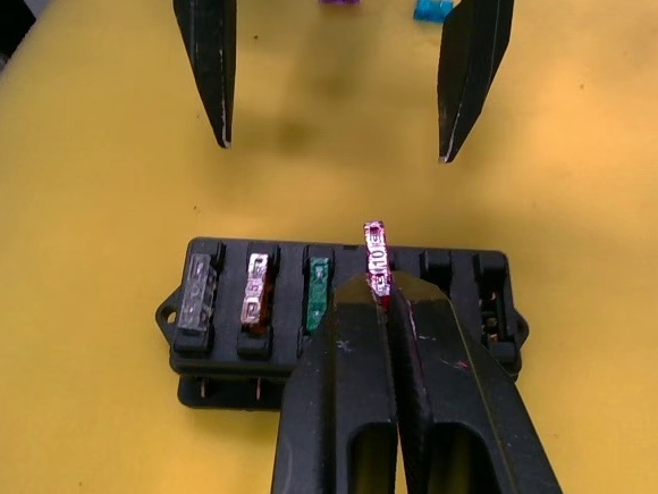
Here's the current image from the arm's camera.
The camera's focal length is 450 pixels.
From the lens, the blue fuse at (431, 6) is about 0.197 m away.
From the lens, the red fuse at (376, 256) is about 0.105 m away.
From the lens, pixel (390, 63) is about 0.191 m away.
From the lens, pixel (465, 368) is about 0.065 m away.
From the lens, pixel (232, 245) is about 0.123 m away.
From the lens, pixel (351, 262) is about 0.119 m away.
